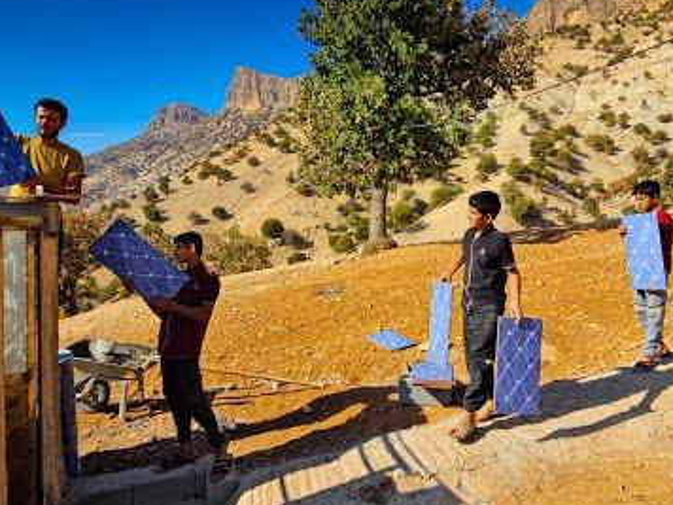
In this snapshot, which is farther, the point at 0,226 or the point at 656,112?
the point at 656,112

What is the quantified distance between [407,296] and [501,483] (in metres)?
7.35

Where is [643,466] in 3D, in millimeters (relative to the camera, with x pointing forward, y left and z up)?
(4394, -2327, -1609)

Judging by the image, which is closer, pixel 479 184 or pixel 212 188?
pixel 479 184

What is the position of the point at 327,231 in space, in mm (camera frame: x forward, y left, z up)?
(35252, 531, 1352)

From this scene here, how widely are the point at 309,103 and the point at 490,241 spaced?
14696mm

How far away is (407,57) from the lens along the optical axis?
1624 centimetres

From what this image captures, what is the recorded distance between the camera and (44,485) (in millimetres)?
4331

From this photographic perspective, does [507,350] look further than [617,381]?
No

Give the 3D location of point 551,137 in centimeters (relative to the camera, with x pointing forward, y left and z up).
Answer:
(3996, -1518, 822)

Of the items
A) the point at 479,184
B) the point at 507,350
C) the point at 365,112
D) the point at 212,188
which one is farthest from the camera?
the point at 212,188

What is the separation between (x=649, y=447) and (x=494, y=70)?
49.4 feet

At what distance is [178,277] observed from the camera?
15.9 feet

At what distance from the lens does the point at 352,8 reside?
1660 centimetres

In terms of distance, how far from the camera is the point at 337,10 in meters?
17.2

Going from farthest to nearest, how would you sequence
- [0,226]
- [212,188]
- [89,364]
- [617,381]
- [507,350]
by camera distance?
[212,188]
[89,364]
[617,381]
[507,350]
[0,226]

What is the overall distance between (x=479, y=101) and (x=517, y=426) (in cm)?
1451

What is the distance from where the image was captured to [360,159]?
17.0m

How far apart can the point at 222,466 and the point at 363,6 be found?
579 inches

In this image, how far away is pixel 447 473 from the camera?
14.2 feet

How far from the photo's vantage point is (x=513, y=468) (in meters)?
4.39

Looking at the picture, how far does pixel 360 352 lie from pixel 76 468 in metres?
4.63

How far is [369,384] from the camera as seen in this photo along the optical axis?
7741 mm
